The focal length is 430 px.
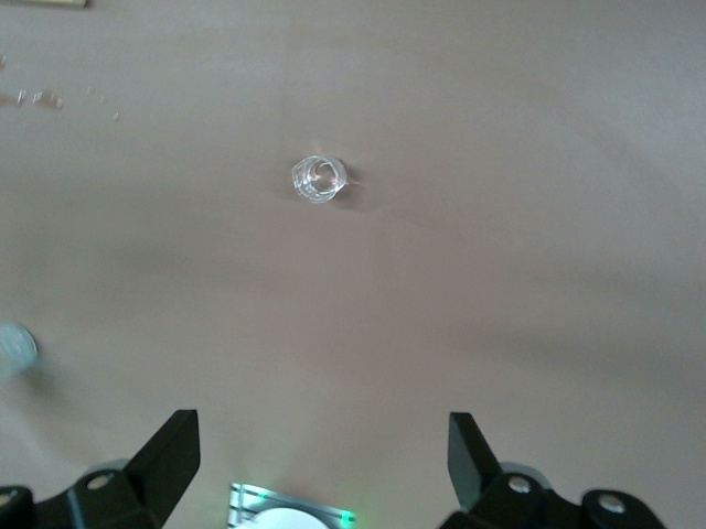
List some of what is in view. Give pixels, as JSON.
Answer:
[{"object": "small clear glass", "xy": [318, 180]}]

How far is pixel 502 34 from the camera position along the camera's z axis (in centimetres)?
43.0

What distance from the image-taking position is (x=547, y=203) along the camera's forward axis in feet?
1.546

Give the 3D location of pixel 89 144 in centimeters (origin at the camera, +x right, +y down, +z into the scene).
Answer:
(-33.5, -15.3, 53.3)

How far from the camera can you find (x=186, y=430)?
5.41 inches

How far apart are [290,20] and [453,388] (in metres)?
0.479

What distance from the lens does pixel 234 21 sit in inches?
18.30

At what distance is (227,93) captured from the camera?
0.488 metres

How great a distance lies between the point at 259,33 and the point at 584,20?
0.333 metres

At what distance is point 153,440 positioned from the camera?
0.125 meters

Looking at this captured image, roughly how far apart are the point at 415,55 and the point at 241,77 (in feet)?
0.642

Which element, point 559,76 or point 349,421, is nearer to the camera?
point 559,76

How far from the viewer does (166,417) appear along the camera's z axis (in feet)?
2.113

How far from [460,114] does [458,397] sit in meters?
0.352

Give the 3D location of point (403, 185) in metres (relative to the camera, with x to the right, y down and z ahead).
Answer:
(0.054, -0.092, 0.490)

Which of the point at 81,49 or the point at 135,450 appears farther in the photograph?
the point at 135,450

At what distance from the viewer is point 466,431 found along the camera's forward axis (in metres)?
0.134

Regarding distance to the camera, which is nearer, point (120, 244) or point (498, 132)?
point (498, 132)
